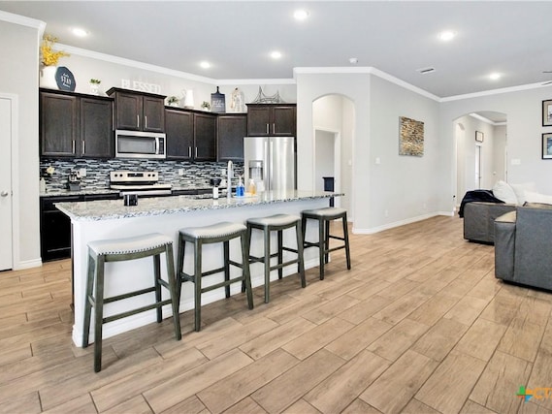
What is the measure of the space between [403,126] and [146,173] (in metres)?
4.88

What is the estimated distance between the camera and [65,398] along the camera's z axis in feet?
5.43

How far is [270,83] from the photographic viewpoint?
6.25 meters

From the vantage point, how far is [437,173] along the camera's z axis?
7775 millimetres

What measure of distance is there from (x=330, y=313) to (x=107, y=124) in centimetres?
410

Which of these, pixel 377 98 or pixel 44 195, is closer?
pixel 44 195

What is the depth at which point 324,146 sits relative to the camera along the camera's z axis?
732 cm

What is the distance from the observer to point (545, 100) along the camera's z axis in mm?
6254

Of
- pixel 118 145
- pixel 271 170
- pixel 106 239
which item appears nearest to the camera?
pixel 106 239

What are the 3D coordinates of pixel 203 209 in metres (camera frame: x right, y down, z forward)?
(-0.56, 0.02, 2.54)

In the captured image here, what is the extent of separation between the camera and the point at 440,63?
205 inches

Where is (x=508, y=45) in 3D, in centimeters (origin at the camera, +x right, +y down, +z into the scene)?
(329, -229, 445)

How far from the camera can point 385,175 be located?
19.9 feet

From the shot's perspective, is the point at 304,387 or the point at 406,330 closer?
the point at 304,387

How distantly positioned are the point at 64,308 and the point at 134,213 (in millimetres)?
1294

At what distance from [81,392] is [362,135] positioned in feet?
16.9

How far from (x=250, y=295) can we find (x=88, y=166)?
11.9 feet

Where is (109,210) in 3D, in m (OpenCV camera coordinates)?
(-1.12, 0.03, 2.23)

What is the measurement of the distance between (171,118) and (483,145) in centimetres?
1002

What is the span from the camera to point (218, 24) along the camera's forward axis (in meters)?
3.96

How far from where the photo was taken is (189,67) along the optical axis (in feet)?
18.1

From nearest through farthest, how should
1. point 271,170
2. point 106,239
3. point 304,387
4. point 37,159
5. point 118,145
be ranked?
point 304,387 < point 106,239 < point 37,159 < point 118,145 < point 271,170

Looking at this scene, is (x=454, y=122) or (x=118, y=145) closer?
(x=118, y=145)
